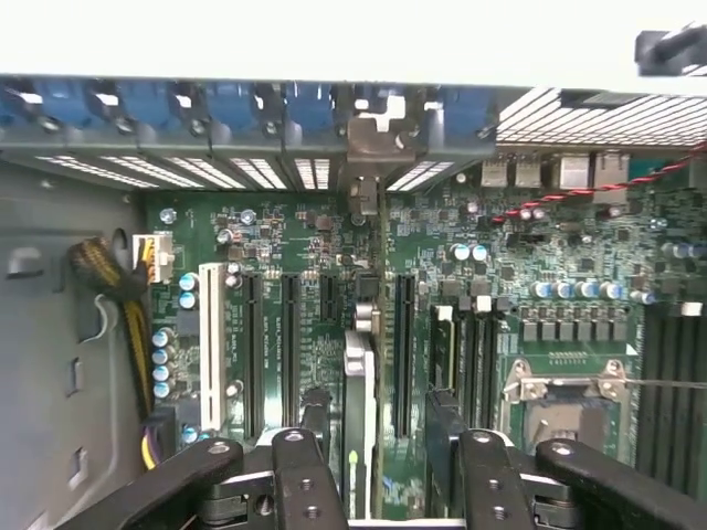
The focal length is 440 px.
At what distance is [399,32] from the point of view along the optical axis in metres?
0.083

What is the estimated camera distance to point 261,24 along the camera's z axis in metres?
0.081

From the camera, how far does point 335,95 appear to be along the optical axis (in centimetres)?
11.8

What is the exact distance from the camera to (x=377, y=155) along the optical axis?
125 millimetres

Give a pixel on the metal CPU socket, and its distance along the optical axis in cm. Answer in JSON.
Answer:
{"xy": [565, 409], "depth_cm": 24.6}

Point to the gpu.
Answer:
[358,364]

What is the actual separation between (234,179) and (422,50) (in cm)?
12.0

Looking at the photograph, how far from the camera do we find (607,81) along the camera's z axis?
86 millimetres

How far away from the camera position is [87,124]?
11.6cm

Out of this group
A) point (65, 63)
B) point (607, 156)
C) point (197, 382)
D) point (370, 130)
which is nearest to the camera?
point (65, 63)

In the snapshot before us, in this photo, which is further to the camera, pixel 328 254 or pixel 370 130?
pixel 328 254

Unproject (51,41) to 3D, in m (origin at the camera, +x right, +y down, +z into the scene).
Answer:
(-0.056, -0.042, 0.079)

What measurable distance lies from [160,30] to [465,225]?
0.612 ft

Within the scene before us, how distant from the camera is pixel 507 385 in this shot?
9.61 inches

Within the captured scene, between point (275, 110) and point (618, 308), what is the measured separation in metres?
0.223

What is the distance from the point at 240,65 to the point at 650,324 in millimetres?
262

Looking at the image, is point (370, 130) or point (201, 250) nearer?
point (370, 130)

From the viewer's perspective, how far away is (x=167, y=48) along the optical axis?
0.081 m

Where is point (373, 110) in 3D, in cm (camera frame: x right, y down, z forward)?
(0.6, -4.5, 12.3)
